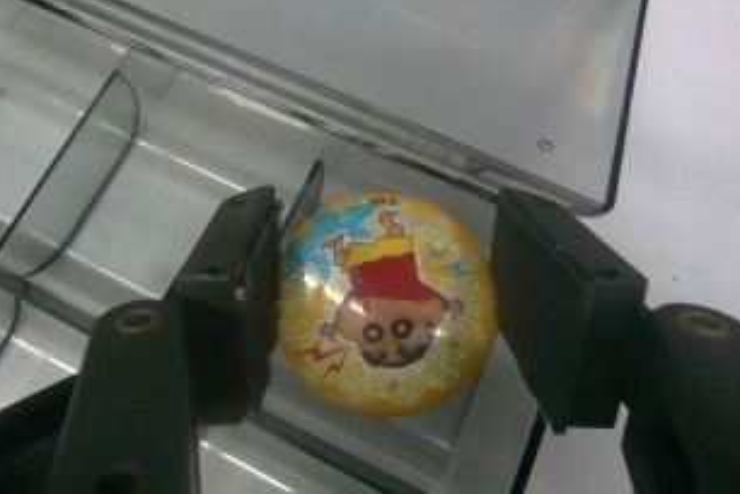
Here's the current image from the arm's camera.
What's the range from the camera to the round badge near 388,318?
That's 8.4 centimeters.
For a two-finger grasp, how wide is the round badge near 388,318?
Best guess: 3.6 centimeters.
